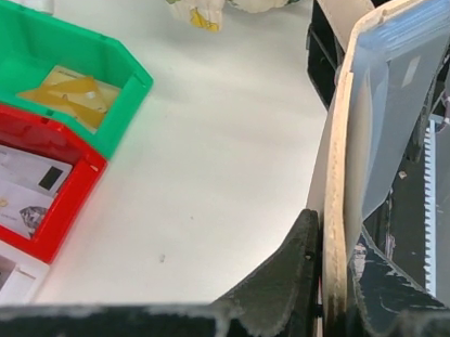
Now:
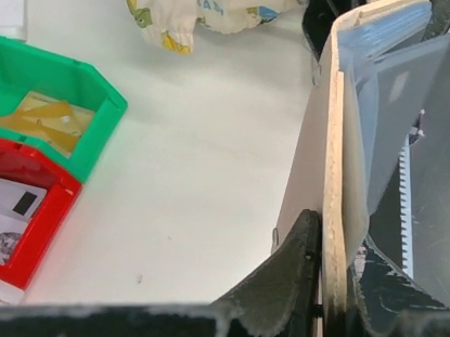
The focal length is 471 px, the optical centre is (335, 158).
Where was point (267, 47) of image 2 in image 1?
[293, 27]
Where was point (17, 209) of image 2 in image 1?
[43, 184]
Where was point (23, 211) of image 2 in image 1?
[48, 186]
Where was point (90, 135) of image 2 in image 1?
[115, 112]
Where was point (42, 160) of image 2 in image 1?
[69, 136]
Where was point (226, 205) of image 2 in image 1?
[249, 187]
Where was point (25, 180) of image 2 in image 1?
[51, 155]
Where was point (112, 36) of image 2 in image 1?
[138, 11]
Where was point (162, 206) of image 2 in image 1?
[185, 186]
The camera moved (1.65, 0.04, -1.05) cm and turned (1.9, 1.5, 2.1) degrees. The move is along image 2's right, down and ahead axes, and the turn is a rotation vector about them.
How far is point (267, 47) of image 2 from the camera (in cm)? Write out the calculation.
Same point in image 1: (293, 27)
Lens distortion: small
With the camera's turn undone = (293, 27) rotated by (-1.9, -1.5, -2.1) degrees = (276, 45)
Shift in x = 276 - 267 = 9 px, too small to triangulate
Depth ~ 73.2 cm
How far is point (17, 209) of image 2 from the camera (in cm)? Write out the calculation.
Same point in image 1: (43, 184)
Lens distortion: small
With the camera's turn undone = (43, 184) rotated by (-1.9, -1.5, -2.1) degrees = (26, 211)
Shift in x = 26 - 17 = 9 px, too small to triangulate
Depth ~ 48.0 cm
